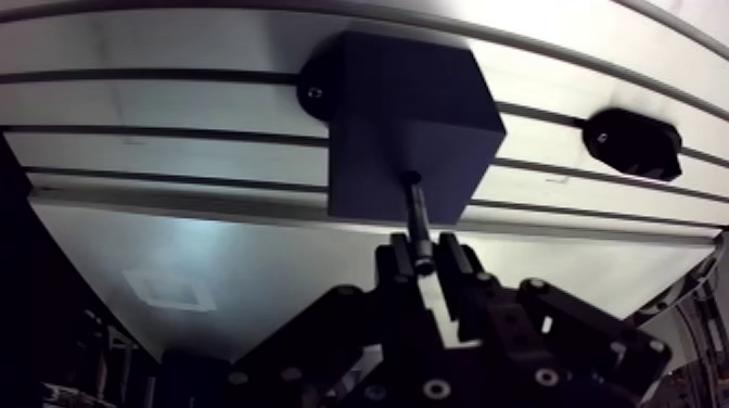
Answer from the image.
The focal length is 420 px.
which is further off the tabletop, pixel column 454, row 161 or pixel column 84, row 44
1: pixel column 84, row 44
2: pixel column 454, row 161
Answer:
2
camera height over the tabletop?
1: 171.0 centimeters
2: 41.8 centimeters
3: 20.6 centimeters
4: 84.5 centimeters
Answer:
3
